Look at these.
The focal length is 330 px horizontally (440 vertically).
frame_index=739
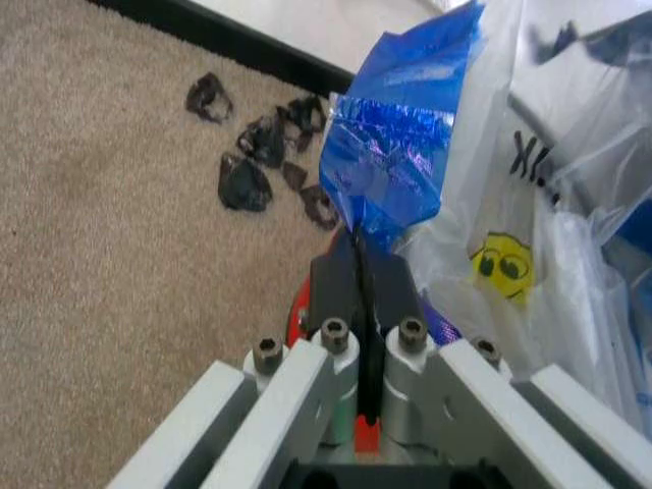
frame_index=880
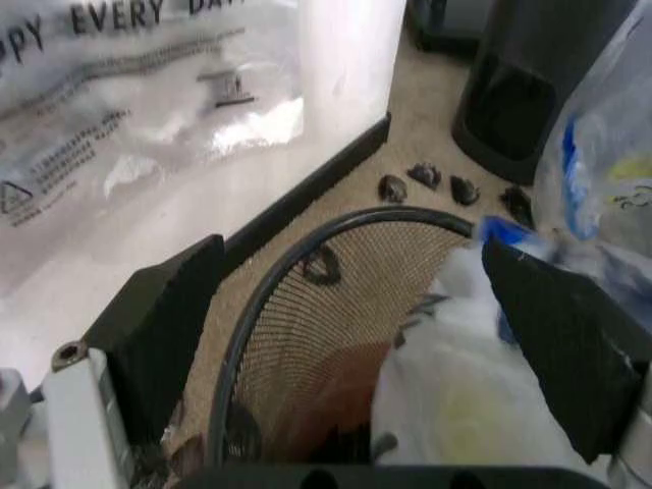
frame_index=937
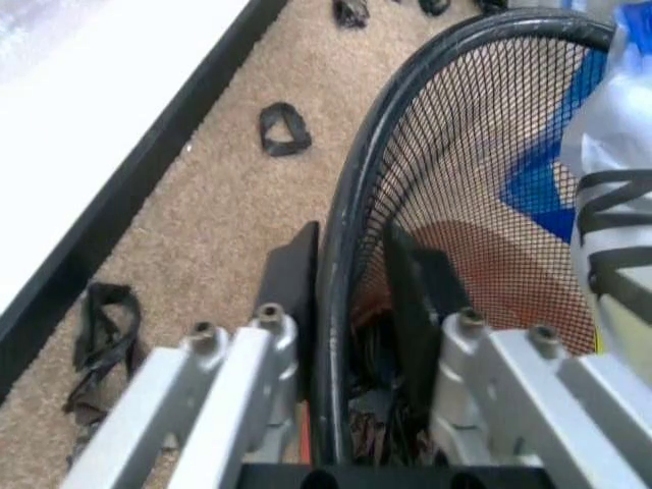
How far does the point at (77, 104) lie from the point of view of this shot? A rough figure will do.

I'd say 248 mm.

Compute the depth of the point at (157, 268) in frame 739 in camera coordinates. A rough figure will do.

About 369 mm.

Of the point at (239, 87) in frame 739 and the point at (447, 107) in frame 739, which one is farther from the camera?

The point at (239, 87) in frame 739.

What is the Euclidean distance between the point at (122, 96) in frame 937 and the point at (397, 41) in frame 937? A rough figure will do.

My estimate is 392 mm.

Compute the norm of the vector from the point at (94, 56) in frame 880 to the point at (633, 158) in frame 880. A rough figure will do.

About 724 mm apart.

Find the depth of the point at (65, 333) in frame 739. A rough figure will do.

316 mm, roughly.

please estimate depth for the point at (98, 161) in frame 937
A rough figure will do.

Roughly 286 mm from the viewpoint.

